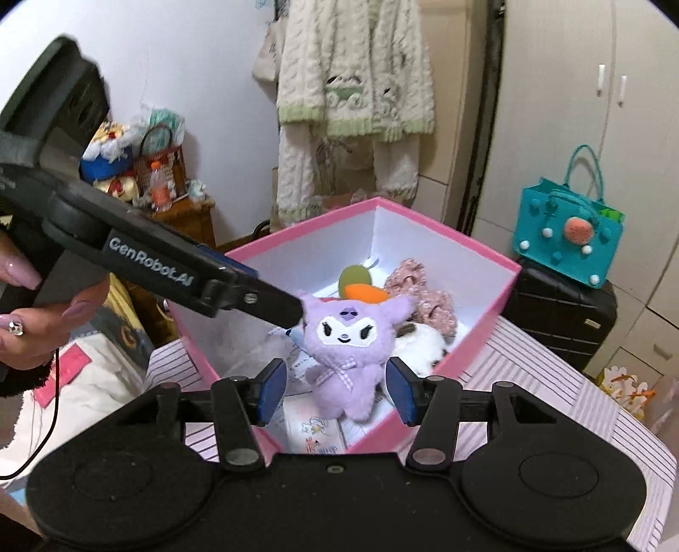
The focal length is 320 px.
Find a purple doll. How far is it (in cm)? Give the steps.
Position in the image: (350, 336)
Edge pixels: (357, 301), (357, 421)
Size in pixels = 421 - 301 = 120 px
True size ~ 9.8 cm
Depth = focal length * true size / size in pixels = 320 * 9.8 / 120 = 26.1 cm
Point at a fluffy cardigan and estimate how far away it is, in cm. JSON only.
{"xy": [354, 64], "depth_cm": 71.5}
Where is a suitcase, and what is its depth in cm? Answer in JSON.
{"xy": [571, 317], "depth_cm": 66.7}
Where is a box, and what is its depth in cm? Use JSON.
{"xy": [307, 255], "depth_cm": 34.7}
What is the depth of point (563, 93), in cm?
56.9
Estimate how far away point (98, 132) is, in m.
0.734
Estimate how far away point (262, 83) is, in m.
1.165
